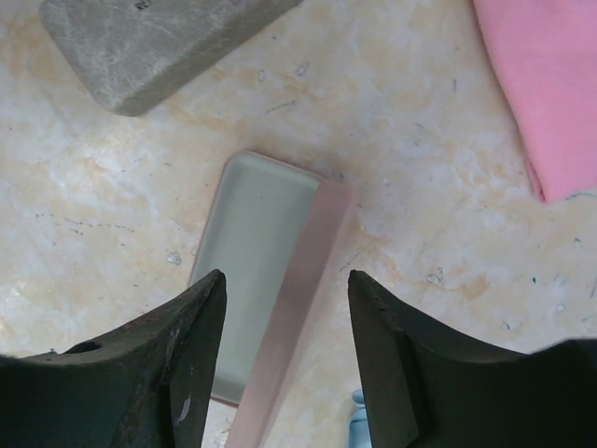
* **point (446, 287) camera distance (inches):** 9.3
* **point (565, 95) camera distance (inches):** 7.7
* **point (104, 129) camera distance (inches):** 9.1
